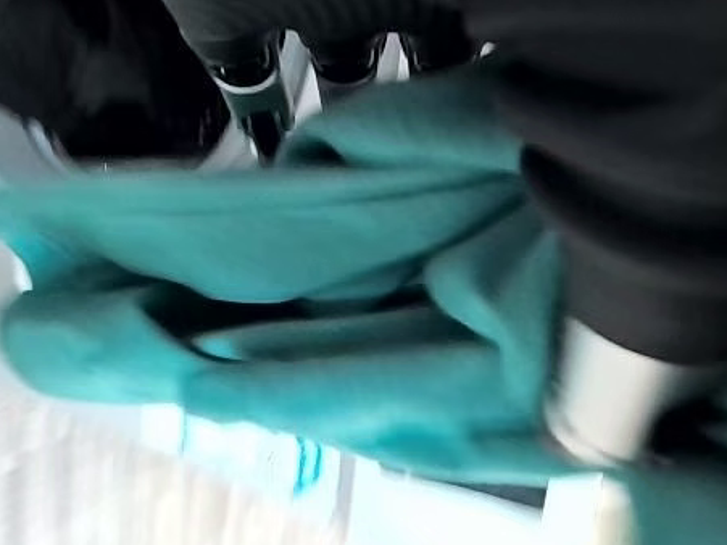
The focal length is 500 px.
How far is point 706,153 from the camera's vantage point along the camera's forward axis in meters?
0.05

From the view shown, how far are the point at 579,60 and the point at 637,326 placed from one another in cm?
3.9

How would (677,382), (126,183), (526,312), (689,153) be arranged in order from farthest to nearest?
(126,183) > (526,312) > (677,382) > (689,153)

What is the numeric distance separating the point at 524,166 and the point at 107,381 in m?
0.10

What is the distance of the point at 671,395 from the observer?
0.249 feet

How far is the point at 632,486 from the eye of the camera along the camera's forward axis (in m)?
0.09

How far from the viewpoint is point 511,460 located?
0.365 feet

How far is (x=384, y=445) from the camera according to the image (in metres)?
0.12

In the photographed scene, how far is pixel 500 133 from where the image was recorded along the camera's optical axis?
90mm

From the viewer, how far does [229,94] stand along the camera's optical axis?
12.8 centimetres

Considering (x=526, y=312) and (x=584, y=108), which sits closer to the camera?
(x=584, y=108)

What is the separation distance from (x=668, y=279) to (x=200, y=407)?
0.12m

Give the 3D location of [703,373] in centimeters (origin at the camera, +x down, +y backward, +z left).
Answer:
(1.4, -6.9, -4.9)

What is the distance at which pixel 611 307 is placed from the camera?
0.239ft

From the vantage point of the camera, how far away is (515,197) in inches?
3.75

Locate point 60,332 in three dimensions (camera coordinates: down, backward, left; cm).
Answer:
(1.2, -11.2, 6.3)

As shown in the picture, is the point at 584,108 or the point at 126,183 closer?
the point at 584,108

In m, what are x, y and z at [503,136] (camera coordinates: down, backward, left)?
(-0.023, -0.083, -0.024)

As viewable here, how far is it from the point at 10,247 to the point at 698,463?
13.5cm

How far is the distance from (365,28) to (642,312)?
71 mm

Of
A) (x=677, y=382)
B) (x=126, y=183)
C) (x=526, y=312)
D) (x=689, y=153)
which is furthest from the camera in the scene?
(x=126, y=183)

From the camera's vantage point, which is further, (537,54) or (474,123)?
(474,123)

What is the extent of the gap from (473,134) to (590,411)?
0.06m
